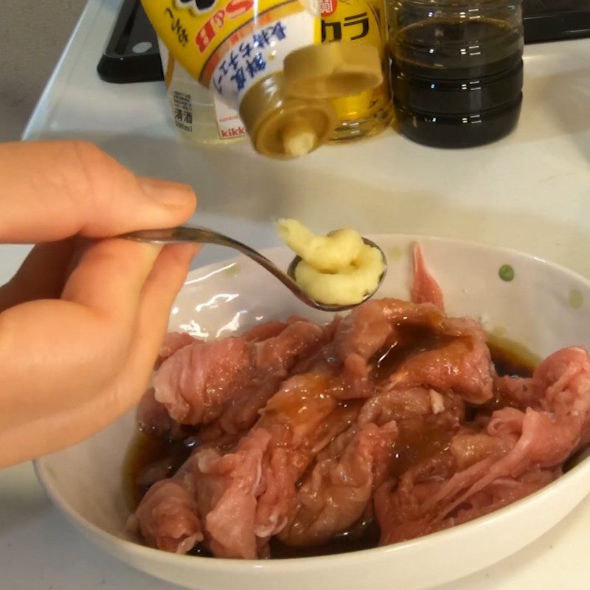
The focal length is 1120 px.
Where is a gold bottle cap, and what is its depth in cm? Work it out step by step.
Location: (332, 70)
Endpoints: (284, 75), (381, 65)
Apparent span = √((381 − 284)² + (75 − 65)²) = 98 px
True span ≈ 3.3 cm
Depth = focal length × true span / apparent span = 1120 × 3.3 / 98 = 37.7 cm
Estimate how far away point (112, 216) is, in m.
0.318
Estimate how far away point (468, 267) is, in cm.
42.0
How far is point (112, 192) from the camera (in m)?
0.318
